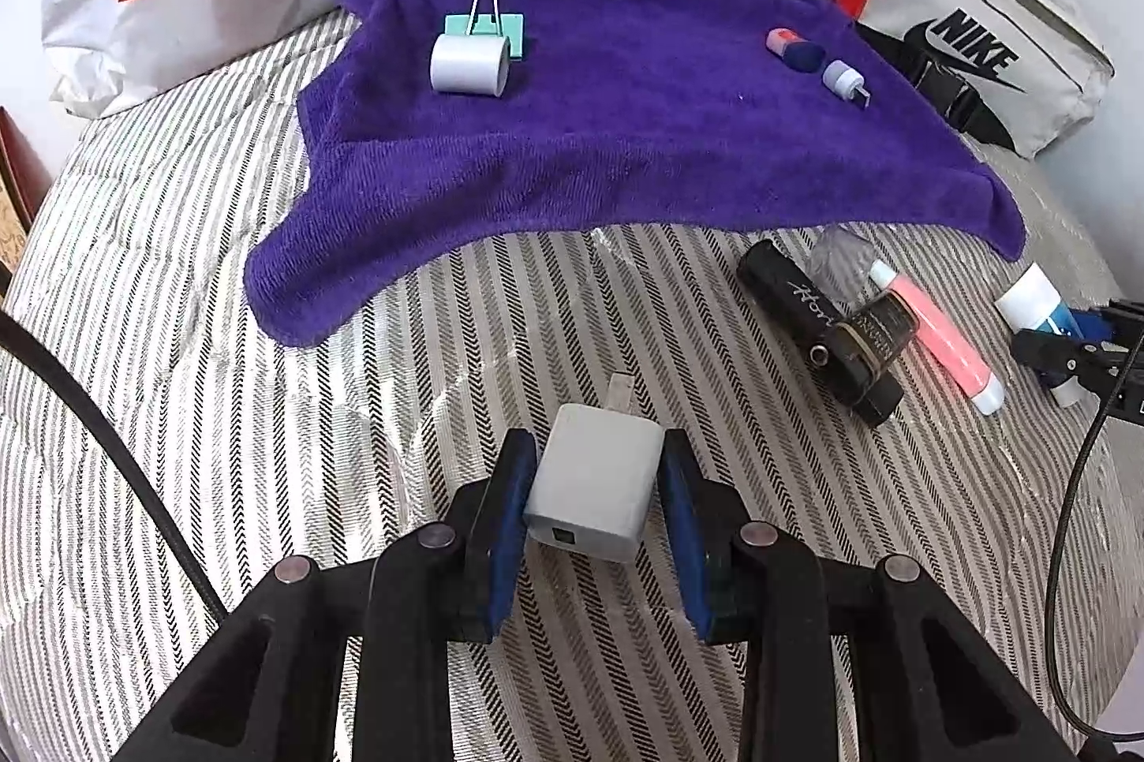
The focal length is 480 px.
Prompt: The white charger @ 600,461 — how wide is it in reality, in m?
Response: Somewhere near 0.025 m.

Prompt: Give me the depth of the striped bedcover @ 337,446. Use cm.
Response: I'd say 12.0 cm.

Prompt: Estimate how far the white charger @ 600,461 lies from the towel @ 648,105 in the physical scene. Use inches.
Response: My estimate is 7.2 in.

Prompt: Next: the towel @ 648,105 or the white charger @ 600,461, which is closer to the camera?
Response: The white charger is in front.

